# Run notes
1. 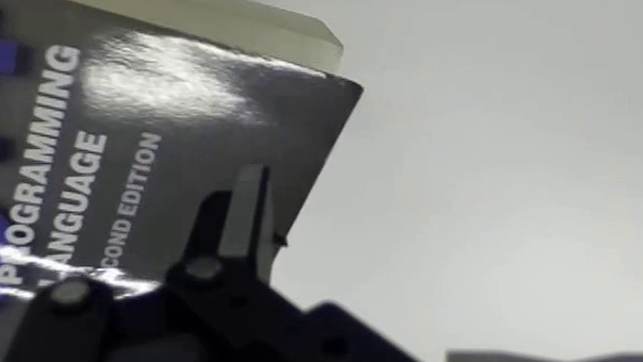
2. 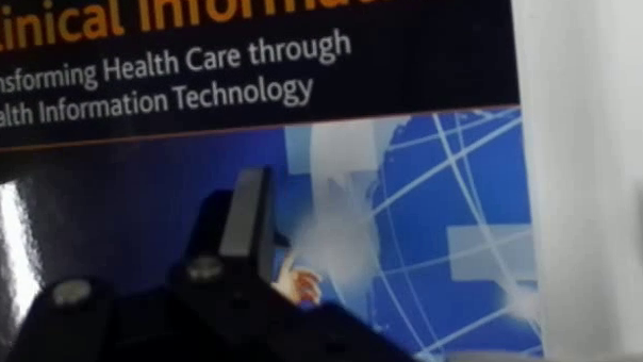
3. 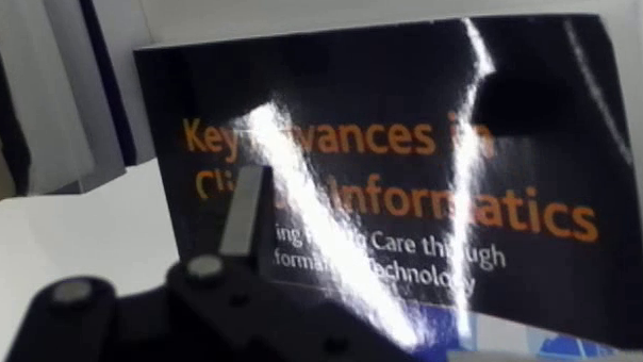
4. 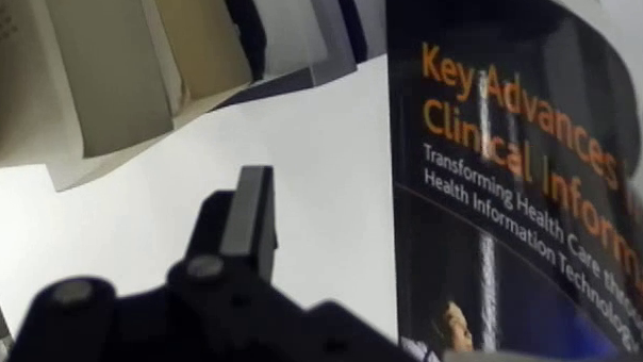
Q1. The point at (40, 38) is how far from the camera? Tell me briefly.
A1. It's 20.4 cm away.

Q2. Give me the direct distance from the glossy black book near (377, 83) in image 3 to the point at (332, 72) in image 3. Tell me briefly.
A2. roughly 1.4 cm

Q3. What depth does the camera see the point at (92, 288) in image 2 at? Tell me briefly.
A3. 11.4 cm.

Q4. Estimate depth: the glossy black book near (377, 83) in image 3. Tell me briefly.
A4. 17.8 cm or so.

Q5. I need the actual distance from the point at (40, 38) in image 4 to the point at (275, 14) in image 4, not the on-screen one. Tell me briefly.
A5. 6.7 cm

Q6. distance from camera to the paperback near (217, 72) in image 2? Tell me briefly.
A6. Approximately 16.3 cm.

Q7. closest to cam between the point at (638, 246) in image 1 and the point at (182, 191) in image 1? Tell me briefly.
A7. It's the point at (182, 191) in image 1.

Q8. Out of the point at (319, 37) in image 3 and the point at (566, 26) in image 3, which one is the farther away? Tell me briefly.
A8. I think the point at (319, 37) in image 3.

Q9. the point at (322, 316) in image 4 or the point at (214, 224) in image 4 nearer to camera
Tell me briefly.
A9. The point at (322, 316) in image 4 is nearer the lens.

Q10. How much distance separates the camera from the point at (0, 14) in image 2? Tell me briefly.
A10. 17.8 cm from the camera.

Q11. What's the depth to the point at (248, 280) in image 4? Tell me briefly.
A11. 11.3 cm.

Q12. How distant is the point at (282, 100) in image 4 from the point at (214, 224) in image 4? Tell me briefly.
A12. Just about 16.4 cm.

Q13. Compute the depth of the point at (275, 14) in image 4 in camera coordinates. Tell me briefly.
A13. Close to 21.0 cm.

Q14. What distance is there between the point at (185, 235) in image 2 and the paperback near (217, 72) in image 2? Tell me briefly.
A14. ~3.9 cm

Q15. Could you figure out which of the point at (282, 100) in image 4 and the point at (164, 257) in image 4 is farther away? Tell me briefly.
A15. That would be the point at (164, 257) in image 4.

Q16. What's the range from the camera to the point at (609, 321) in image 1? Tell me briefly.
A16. Maybe 52.4 cm.

